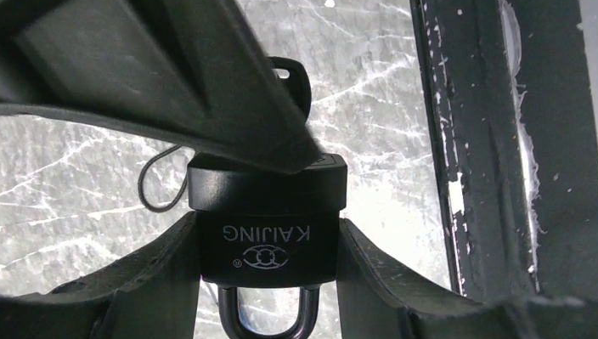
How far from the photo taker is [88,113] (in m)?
0.097

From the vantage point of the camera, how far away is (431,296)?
0.072 m

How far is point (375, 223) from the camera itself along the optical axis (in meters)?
0.368

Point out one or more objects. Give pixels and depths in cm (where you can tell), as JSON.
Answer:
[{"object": "black padlock", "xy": [268, 229], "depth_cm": 12.7}, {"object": "key", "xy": [292, 75]}]

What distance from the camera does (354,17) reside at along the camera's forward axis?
0.358 m

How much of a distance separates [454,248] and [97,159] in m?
0.432

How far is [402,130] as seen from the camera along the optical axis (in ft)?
1.160

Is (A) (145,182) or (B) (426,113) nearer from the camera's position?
(B) (426,113)

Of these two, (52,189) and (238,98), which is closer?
(238,98)

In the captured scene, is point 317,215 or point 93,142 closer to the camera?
point 317,215

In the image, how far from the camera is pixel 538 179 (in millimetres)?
319

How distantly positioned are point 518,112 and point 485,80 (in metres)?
0.039

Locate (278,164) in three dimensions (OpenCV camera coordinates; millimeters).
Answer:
(-6, -1, 111)

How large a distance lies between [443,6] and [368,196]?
187mm

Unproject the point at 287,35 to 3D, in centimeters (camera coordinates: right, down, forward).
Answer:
(-1.2, -13.7, 37.9)

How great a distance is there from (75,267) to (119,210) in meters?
0.118

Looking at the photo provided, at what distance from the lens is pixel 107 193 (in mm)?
463

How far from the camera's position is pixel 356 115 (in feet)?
1.197
